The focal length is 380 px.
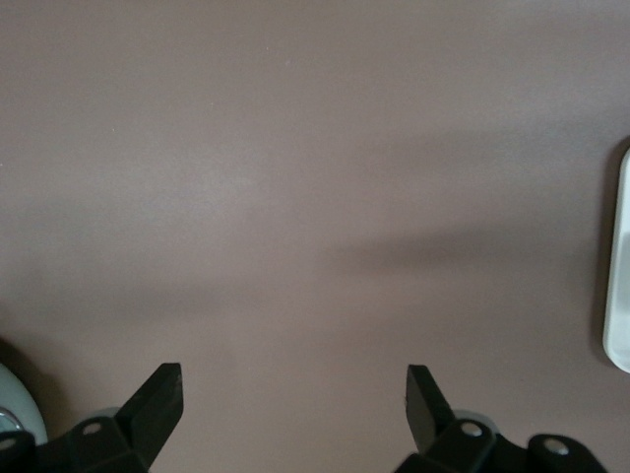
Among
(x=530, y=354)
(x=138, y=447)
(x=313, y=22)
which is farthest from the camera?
(x=530, y=354)

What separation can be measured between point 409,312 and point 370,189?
0.408 ft

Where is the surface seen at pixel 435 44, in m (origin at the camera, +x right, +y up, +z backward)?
(0.101, 0.168, -0.326)

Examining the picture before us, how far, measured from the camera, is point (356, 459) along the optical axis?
400mm

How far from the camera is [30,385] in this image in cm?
41.4

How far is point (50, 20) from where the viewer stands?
0.345 m

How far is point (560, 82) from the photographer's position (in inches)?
12.74

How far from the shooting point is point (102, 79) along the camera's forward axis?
0.351 metres

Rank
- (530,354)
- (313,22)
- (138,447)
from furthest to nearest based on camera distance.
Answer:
(530,354) > (313,22) > (138,447)

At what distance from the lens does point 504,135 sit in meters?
0.334

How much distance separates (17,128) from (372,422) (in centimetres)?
45.6

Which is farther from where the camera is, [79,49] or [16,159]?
[16,159]

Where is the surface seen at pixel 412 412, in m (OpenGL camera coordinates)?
(0.035, -0.063, -0.139)

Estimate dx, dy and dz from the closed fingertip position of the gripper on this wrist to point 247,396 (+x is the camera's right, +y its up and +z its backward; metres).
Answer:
(-0.063, -0.100, -0.233)

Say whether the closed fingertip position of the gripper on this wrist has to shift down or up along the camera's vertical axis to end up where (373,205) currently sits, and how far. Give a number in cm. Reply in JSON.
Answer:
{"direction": "up", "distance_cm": 9.5}

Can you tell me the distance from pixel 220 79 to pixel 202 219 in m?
0.129

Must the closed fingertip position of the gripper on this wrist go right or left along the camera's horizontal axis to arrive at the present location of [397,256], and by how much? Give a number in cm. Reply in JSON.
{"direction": "right", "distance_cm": 8.5}

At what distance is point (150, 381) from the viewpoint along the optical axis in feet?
0.442

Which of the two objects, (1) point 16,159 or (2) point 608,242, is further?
(1) point 16,159

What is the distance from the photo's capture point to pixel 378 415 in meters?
0.390

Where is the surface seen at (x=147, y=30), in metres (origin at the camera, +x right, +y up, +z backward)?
(-0.154, 0.190, -0.340)

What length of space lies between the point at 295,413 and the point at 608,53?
43.6 centimetres

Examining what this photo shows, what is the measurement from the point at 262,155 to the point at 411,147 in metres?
0.136

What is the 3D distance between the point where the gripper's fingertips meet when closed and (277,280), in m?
0.212

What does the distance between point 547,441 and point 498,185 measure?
0.926 feet

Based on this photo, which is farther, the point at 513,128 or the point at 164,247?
the point at 164,247

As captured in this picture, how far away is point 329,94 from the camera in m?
0.339
